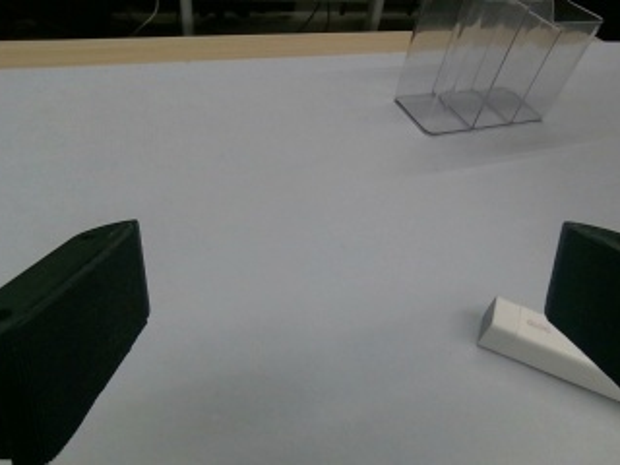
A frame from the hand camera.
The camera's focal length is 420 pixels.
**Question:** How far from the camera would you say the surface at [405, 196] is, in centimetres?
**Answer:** Approx. 27.6 centimetres

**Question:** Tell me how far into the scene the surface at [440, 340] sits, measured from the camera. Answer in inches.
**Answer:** Approx. 8.1 inches

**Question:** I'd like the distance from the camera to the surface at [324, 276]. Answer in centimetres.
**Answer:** Approx. 22.4 centimetres

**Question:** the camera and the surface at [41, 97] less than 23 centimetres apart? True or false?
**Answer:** False

